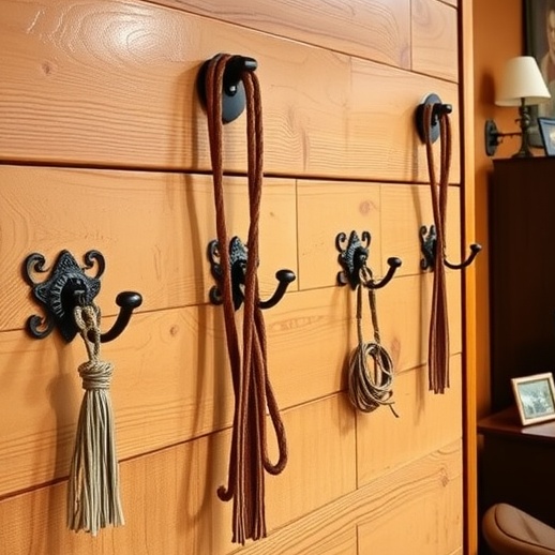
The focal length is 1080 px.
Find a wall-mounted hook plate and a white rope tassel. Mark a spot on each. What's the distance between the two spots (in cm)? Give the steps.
Wall-mounted hook plate: pixel (61, 290), depth ≈ 101.9 cm
White rope tassel: pixel (93, 439), depth ≈ 99.9 cm
Offset across the image ≈ 14.1 cm
Depth offset = 101.9 - 99.9 = 2.0 cm
Distance = √(offset across the image² + depth offset²) = √(14.1² + 2.0²) = 14.2 cm
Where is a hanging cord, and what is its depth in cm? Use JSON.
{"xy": [253, 325], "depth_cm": 115.0}
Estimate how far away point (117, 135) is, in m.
1.076
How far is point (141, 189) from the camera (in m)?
1.099
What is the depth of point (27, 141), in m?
1.001
